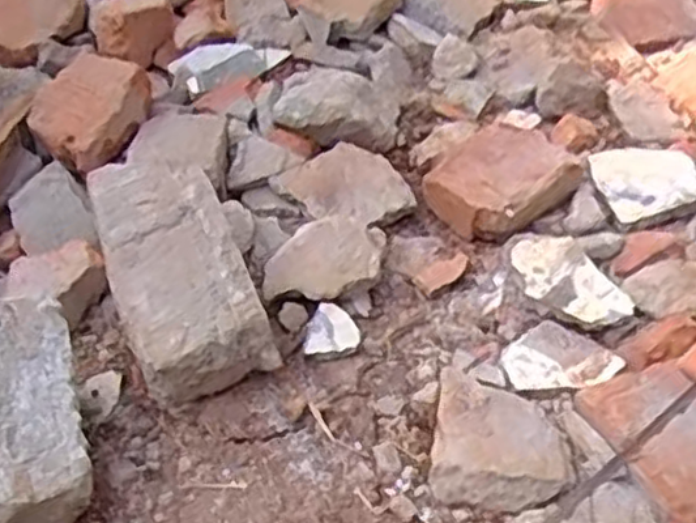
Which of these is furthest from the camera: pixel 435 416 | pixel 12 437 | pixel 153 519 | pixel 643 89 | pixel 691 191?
pixel 643 89

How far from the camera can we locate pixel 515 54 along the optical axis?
81.8 centimetres

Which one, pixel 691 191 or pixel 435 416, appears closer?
pixel 435 416

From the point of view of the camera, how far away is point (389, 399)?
0.577m

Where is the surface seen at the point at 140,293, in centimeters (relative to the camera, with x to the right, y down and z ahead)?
(-14.2, 2.2, 55.6)

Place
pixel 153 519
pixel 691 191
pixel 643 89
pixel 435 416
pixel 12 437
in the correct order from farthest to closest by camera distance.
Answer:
pixel 643 89
pixel 691 191
pixel 435 416
pixel 153 519
pixel 12 437

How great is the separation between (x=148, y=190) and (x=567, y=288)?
0.307 metres

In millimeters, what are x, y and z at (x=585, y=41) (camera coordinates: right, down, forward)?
(211, -199, 835)

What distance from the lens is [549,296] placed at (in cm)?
62.1

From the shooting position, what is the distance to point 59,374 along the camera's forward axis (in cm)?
49.8

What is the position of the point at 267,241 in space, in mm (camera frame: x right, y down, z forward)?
(-65, -16, 665)

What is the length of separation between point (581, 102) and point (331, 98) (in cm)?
21.7

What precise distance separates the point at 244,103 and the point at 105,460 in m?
0.374

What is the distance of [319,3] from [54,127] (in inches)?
11.76

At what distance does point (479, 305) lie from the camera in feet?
2.112

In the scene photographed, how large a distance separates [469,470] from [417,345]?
113 millimetres

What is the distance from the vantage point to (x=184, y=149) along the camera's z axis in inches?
27.52

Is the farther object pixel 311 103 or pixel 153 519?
pixel 311 103

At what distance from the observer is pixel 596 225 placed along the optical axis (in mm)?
674

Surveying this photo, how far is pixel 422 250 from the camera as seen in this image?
683 millimetres

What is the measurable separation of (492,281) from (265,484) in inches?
9.41

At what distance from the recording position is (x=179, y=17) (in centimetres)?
83.4
